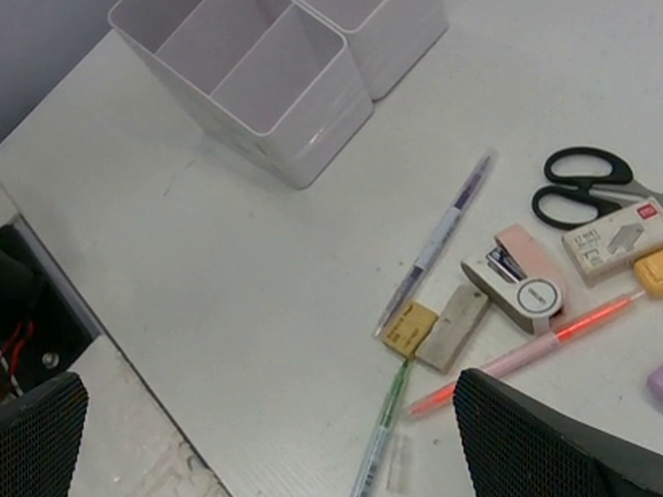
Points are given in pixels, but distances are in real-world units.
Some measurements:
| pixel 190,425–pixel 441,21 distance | 14.2 inches |
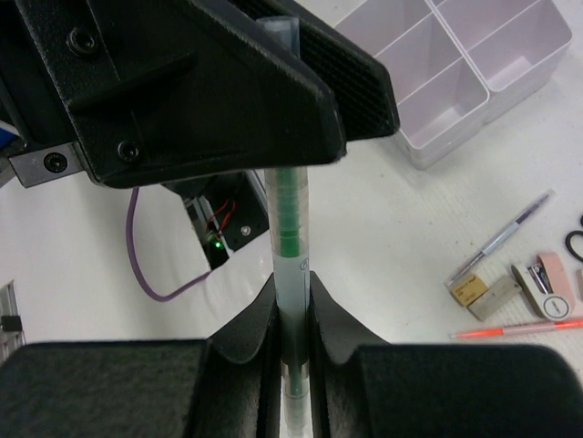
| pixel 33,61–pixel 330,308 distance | 4.2 inches |
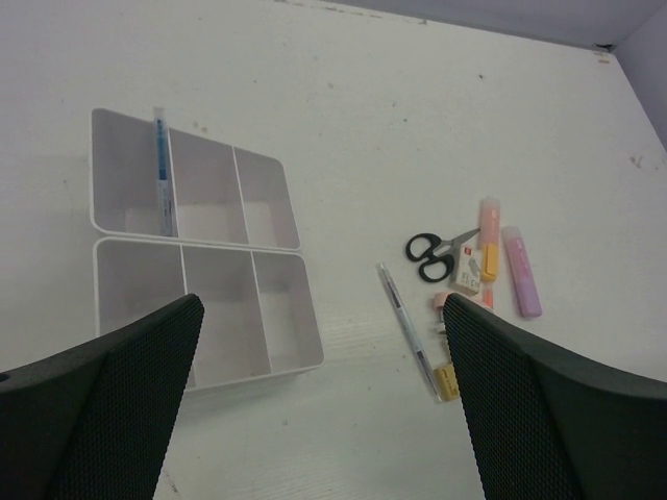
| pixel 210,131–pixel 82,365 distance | 15.7 inches |
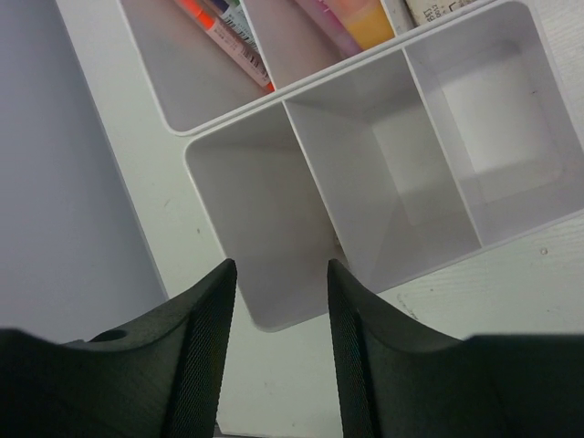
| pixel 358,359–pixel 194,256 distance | 12.5 inches |
